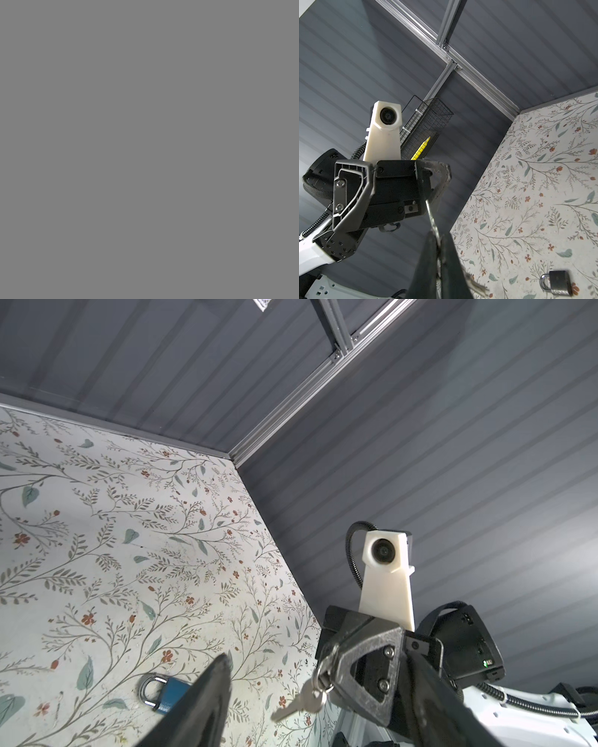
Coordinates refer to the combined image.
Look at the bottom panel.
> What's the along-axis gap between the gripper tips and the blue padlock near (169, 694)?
around 0.135 meters
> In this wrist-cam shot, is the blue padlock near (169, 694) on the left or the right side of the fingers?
left
